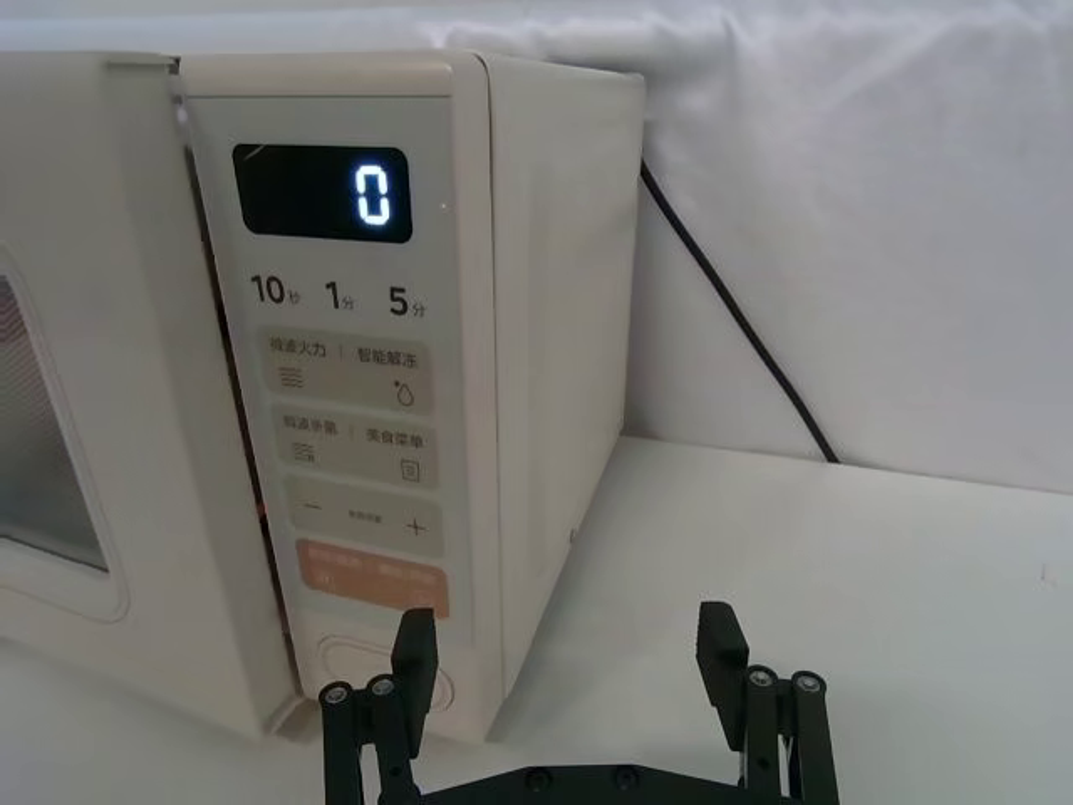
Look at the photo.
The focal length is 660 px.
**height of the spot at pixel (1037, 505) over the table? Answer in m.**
0.00

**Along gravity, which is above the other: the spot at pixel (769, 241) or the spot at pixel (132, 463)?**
spot at pixel (769, 241)

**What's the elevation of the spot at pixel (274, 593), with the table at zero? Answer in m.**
0.07

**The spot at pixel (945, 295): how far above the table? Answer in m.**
0.13

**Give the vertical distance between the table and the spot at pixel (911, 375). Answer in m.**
0.08

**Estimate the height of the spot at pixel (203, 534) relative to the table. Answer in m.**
0.11

